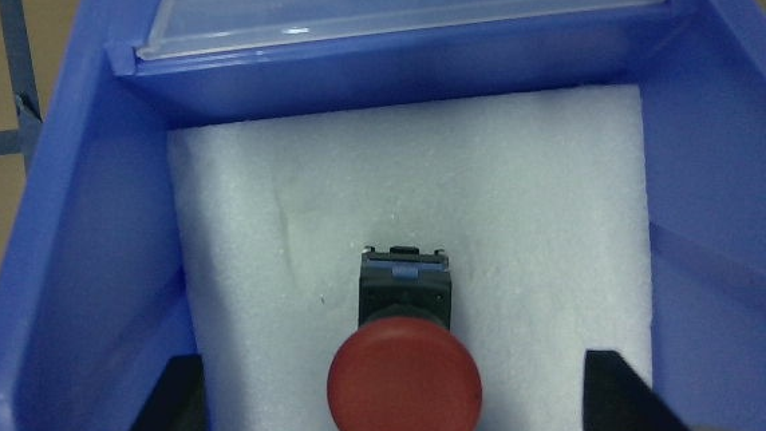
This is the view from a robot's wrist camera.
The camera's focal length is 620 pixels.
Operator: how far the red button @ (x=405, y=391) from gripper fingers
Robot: About 0.9 centimeters.
